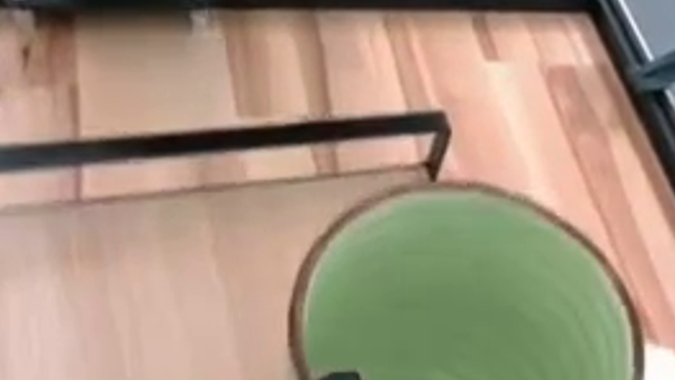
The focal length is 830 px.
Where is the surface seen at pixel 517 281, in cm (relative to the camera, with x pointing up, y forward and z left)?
(-2.6, 23.0, -5.1)

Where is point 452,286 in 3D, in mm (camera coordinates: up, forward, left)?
(-28, 240, -34)

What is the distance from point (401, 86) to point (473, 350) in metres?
0.369

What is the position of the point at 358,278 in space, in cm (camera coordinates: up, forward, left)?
(-2.4, 22.8, -0.6)

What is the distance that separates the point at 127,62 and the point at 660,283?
37.6 centimetres

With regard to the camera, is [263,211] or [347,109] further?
[347,109]

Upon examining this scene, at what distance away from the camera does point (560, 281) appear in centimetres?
22.1

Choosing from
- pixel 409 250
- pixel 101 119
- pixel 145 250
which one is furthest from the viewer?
pixel 101 119

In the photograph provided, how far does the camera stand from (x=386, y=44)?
0.626 meters

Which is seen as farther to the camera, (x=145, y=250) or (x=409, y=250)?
(x=145, y=250)

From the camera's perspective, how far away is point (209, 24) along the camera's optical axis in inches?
24.19

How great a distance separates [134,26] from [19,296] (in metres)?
0.330

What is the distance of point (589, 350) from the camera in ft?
0.700

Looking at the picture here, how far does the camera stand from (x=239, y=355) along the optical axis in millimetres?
303

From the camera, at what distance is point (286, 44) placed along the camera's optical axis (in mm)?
612

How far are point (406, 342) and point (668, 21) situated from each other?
6.746ft

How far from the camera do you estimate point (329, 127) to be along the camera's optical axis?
326 millimetres

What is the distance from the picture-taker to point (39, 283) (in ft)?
1.026

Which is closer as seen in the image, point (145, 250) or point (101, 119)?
point (145, 250)

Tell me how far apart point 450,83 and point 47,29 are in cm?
26.5

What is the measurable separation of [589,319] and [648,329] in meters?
0.316

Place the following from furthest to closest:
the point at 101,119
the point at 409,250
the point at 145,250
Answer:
the point at 101,119 → the point at 145,250 → the point at 409,250

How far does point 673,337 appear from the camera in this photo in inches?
19.56
